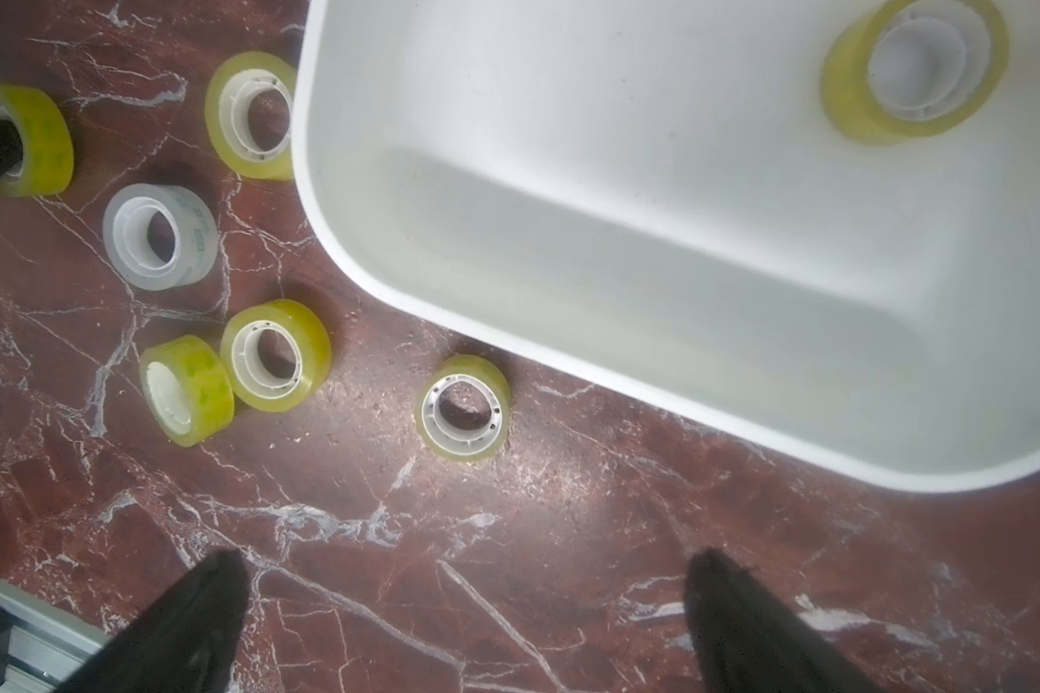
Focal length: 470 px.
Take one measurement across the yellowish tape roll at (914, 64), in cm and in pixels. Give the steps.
Actual size ≈ 4.4 cm
Opposite edges: (878, 9), (954, 126)
Size in the image = √((954 - 878)² + (126 - 9)²) = 140 px
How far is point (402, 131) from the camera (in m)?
0.200
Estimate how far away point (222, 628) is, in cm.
8.8
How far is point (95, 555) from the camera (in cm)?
28.1
